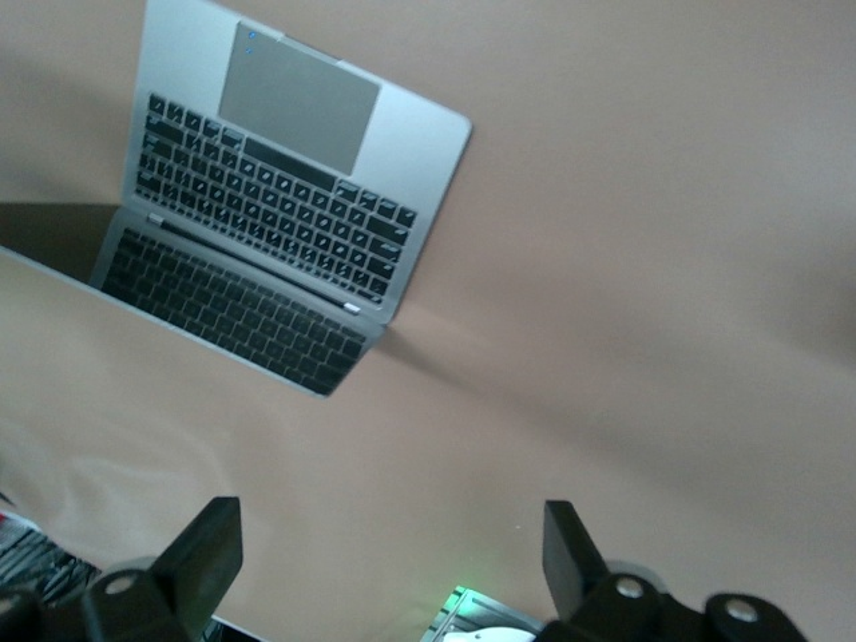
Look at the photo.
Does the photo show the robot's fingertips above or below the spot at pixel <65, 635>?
above
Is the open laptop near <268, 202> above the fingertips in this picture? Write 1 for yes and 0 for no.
1
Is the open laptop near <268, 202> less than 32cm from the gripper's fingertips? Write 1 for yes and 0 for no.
0
